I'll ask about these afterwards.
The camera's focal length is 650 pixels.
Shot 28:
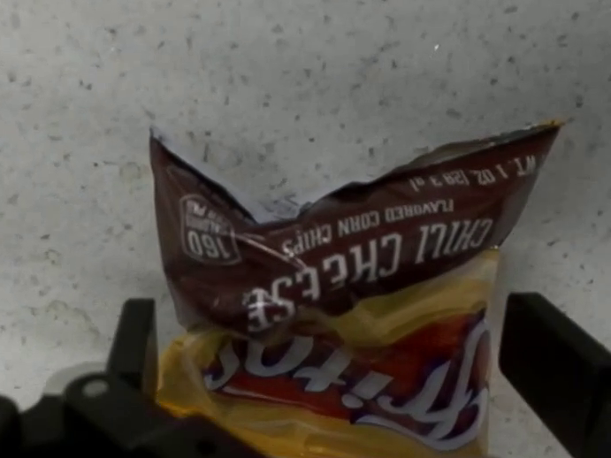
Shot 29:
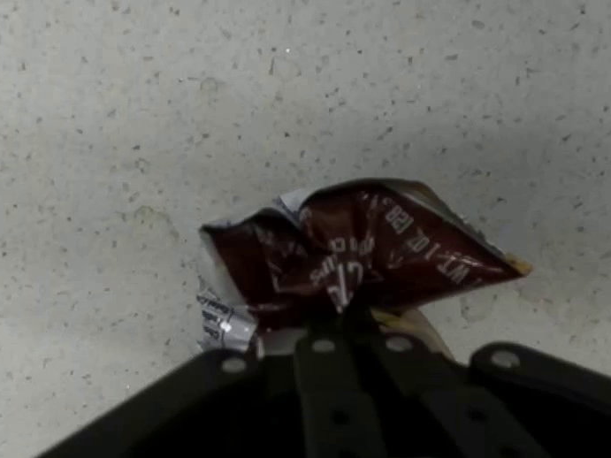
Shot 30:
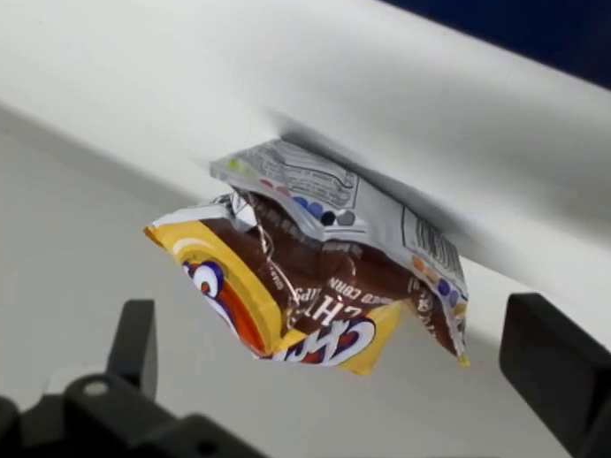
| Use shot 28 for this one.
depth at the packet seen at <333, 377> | 180 mm |
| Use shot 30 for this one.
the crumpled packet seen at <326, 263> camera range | 232 mm |
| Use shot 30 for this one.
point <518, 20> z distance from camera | 152 mm |
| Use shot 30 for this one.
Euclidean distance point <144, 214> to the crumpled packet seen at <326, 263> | 277 mm |
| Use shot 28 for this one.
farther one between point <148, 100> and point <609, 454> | point <148, 100> |
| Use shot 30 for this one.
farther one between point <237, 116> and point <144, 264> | point <144, 264> |
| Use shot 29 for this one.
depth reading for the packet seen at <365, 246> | 151 mm |
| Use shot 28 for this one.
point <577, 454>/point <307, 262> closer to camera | point <577, 454> |
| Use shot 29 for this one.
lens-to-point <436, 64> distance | 244 mm |
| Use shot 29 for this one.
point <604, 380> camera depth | 122 mm |
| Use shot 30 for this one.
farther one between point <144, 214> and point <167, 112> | point <144, 214> |
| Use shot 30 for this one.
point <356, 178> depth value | 250 mm |
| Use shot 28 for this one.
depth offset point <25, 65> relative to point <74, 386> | 65 mm |
